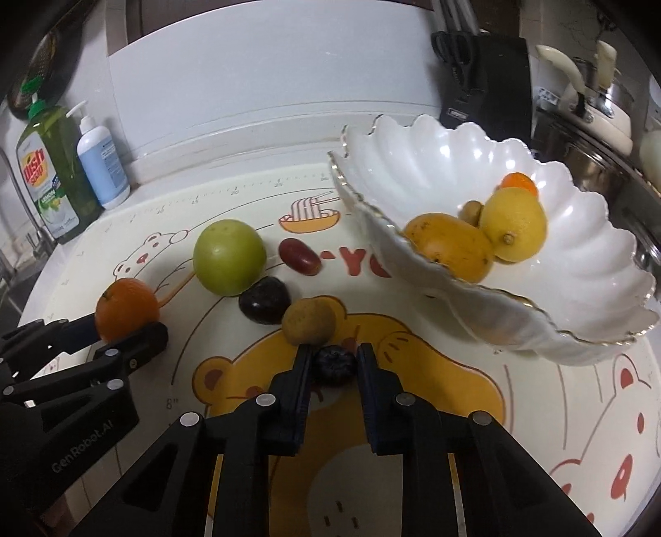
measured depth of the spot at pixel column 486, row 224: 148mm
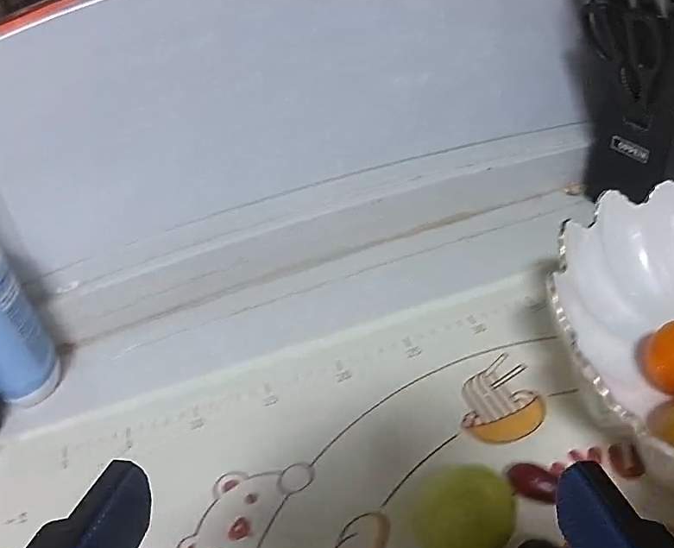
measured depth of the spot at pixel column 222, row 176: 394mm
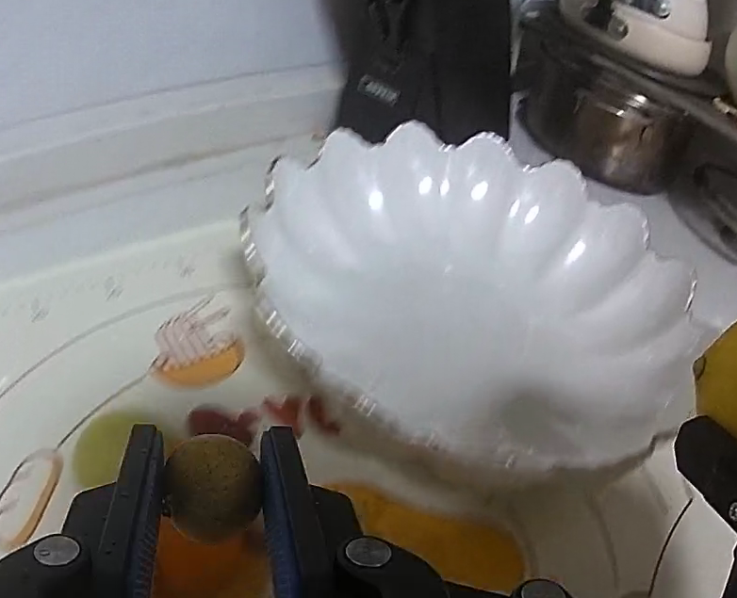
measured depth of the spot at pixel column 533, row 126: 612mm
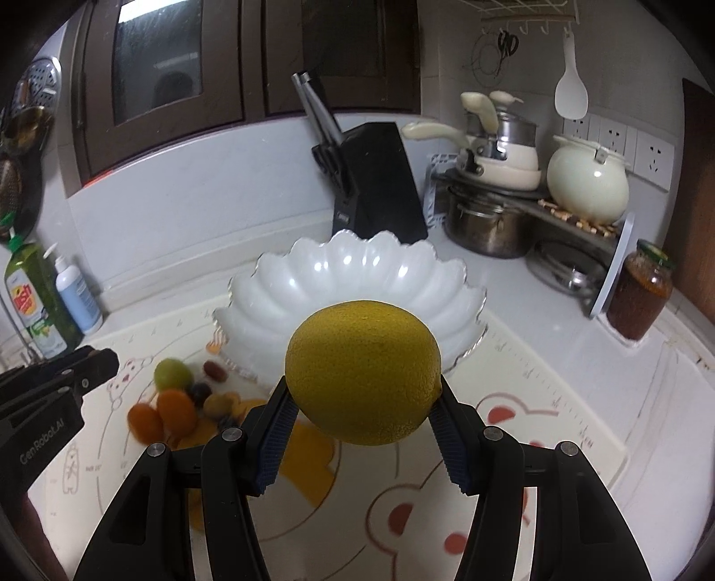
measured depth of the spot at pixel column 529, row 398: 241mm
